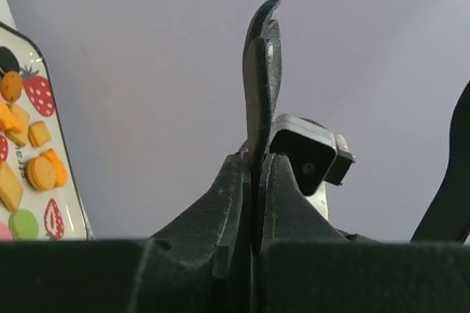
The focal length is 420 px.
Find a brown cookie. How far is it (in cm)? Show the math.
Position in the image: (11, 83)
Edge pixels: (10, 71), (10, 101)
Apparent span = 101 - 71 = 30 px
True span ≈ 4.3 cm
Depth = focal length * true span / apparent span = 420 * 4.3 / 30 = 60.2 cm
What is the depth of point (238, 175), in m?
0.117
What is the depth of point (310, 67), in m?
0.742
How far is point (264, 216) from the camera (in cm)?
9.0
